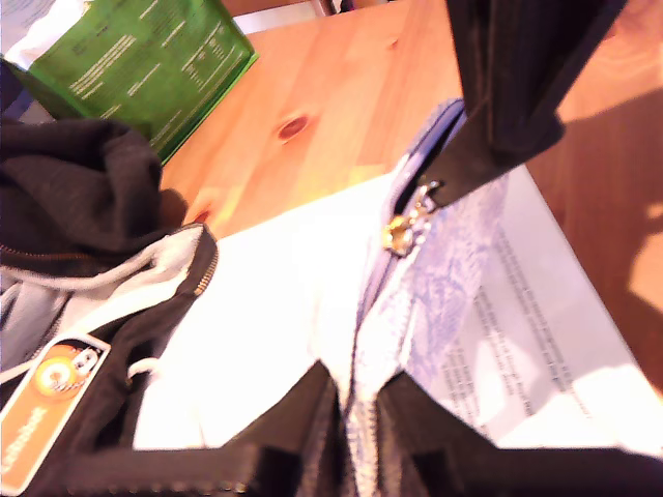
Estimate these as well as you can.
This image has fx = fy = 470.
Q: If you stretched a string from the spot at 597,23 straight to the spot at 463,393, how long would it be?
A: 0.170 meters
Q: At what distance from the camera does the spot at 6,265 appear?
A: 0.318 meters
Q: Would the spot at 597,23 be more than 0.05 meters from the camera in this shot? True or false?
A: true
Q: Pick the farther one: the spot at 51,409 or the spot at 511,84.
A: the spot at 51,409
